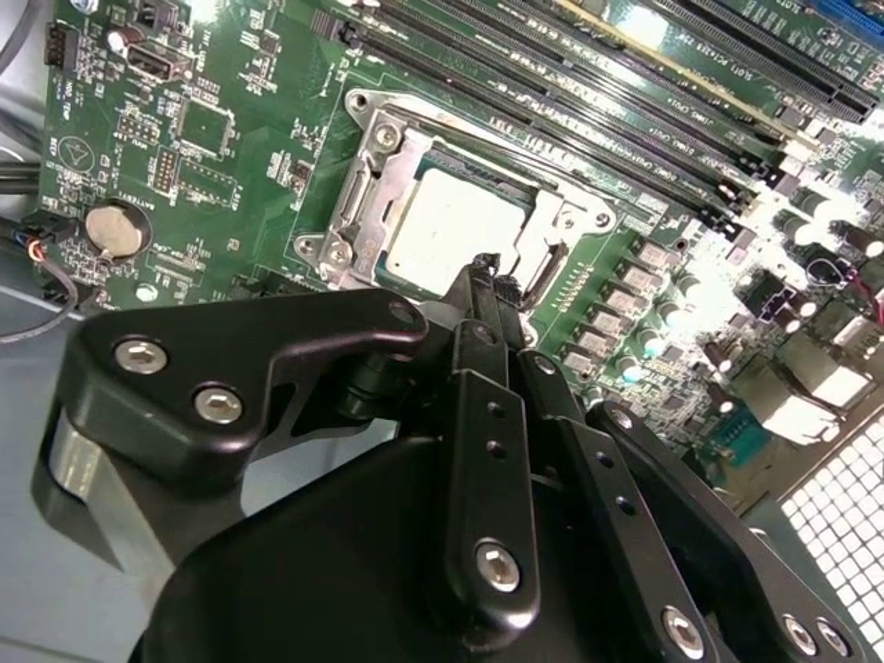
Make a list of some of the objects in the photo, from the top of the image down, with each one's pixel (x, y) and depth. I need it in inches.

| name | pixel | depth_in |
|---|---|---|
| cylindrical capacitor | [119, 40] | 6.3 |
| black memory slot | [749, 43] | 6.4 |
| black memory slot | [373, 44] | 6.6 |
| black memory slot | [597, 80] | 6.8 |
| black memory slot | [649, 148] | 7.2 |
| green motherboard | [660, 178] | 7.4 |
| cylindrical capacitor | [821, 209] | 7.3 |
| cylindrical capacitor | [800, 231] | 7.5 |
| cylindrical capacitor | [859, 239] | 7.6 |
| cylindrical capacitor | [689, 286] | 8.0 |
| cylindrical capacitor | [800, 301] | 8.0 |
| cylindrical capacitor | [673, 315] | 8.2 |
| cylindrical capacitor | [785, 318] | 8.1 |
| cylindrical capacitor | [651, 341] | 8.4 |
| cylindrical capacitor | [717, 358] | 8.6 |
| cylindrical capacitor | [630, 369] | 8.7 |
| cylindrical capacitor | [724, 404] | 8.9 |
| white metal grille | [839, 514] | 7.7 |

